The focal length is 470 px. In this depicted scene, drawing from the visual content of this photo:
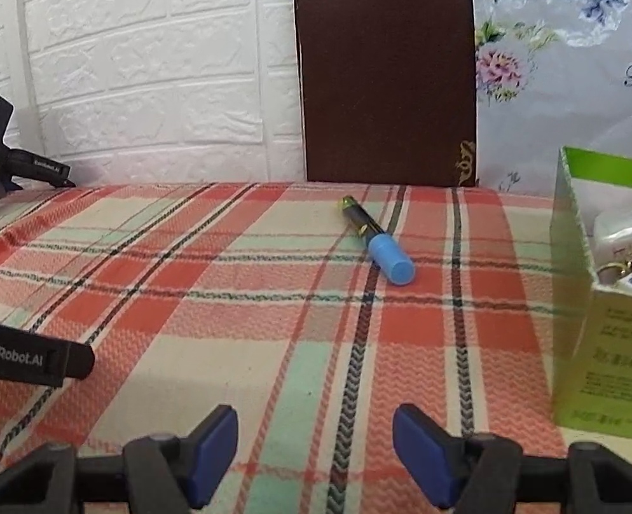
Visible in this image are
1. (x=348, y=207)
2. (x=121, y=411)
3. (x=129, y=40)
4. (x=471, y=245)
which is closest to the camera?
(x=121, y=411)

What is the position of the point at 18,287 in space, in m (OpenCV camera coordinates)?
(-0.220, 0.017, 0.301)

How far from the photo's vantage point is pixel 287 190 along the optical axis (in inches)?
17.84

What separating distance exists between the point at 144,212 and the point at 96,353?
215 millimetres

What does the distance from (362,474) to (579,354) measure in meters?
0.090

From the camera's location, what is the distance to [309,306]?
0.258 meters

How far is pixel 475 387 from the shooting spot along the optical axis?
0.191 m

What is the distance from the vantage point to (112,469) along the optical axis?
7.9 cm

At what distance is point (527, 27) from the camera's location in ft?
1.209

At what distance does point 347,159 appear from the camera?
1.542ft

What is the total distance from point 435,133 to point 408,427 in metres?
0.373

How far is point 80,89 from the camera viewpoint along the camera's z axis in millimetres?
509

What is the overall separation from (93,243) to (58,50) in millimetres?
314

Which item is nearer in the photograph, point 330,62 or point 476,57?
point 476,57

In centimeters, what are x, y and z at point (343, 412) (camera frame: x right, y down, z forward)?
(1.1, 6.3, 18.4)

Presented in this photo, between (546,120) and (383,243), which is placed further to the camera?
(546,120)

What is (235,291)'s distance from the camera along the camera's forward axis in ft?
0.915

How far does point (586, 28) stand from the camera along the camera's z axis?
35.5 centimetres

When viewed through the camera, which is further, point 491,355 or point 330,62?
point 330,62

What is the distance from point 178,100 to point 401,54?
0.246 m

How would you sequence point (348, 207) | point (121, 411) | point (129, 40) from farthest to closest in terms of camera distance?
point (129, 40) → point (348, 207) → point (121, 411)

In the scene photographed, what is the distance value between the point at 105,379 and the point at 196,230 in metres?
0.179

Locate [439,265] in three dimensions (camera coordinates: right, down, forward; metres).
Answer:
(0.077, 0.005, 0.290)
